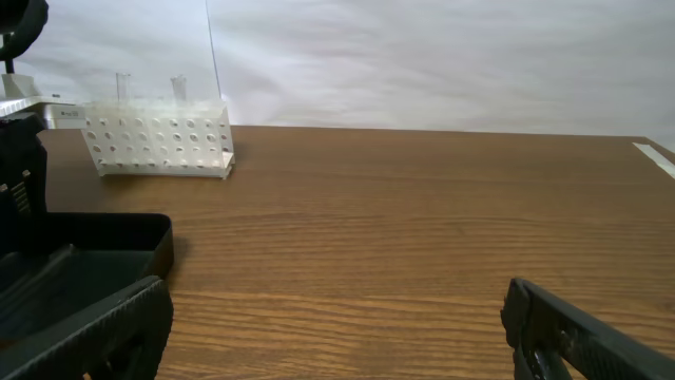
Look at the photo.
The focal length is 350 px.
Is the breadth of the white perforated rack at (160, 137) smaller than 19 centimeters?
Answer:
Yes
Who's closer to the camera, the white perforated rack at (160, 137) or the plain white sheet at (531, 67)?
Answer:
white perforated rack
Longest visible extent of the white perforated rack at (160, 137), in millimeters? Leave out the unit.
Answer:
185
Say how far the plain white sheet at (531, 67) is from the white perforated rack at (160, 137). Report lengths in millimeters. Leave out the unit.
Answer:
572
